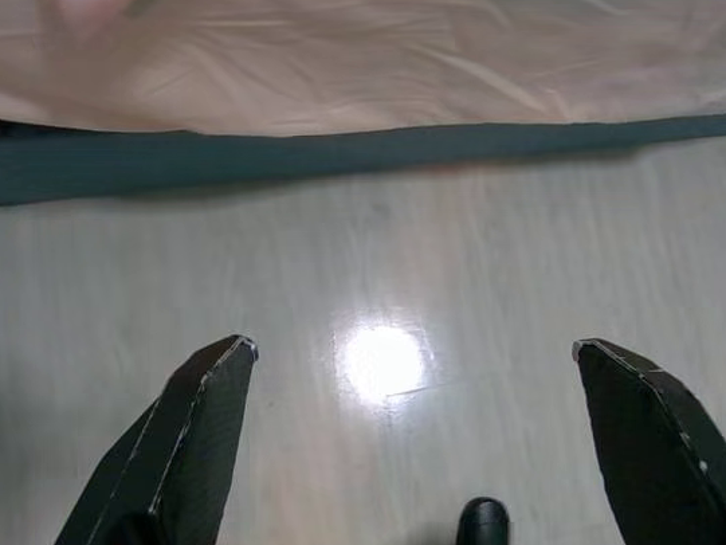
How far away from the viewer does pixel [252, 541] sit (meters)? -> around 0.615 meters
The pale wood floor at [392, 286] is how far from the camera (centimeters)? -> around 70.2 centimeters
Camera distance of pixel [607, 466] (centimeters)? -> around 9.4 centimeters
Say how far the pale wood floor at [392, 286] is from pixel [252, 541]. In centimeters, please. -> around 33.9 centimeters
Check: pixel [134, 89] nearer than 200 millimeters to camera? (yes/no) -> no
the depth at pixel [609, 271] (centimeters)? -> around 75.9 centimeters
